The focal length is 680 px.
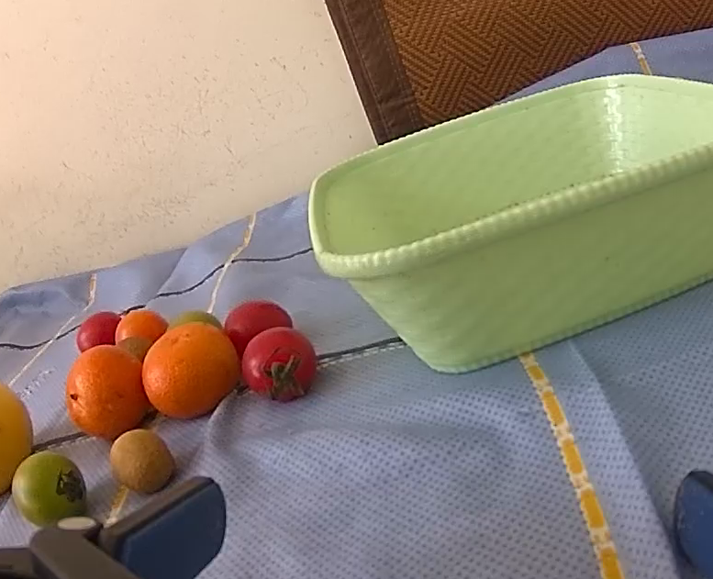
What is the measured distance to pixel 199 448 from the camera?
249 millimetres

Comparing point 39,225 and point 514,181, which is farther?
point 39,225

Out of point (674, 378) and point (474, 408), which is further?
point (474, 408)

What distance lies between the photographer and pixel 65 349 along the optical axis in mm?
439

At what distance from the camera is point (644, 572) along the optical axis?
131mm

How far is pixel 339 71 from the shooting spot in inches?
19.63

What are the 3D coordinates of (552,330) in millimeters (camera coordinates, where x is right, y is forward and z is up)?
(66, 223, -14)

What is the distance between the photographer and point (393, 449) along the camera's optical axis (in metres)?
0.208

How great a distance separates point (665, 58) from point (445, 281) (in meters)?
0.349

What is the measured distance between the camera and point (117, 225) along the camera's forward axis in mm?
561

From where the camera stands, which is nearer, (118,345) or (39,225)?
(118,345)

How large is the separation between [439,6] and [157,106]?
9.05 inches

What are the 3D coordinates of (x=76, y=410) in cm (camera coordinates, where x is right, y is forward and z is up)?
(-12.2, 27.5, -5.0)

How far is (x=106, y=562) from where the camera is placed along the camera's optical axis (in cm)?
8.0

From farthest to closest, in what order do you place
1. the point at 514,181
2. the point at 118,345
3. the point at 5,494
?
the point at 514,181 → the point at 118,345 → the point at 5,494

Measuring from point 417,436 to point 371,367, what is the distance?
55 mm

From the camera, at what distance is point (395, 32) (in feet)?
1.523

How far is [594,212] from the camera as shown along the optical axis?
0.652ft

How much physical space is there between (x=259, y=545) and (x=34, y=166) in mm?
468

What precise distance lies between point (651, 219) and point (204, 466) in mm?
174

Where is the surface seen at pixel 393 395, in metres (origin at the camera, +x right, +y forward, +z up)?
(0.012, 0.237, -0.037)

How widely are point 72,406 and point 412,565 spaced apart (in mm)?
179

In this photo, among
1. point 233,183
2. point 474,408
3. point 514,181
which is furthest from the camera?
point 233,183
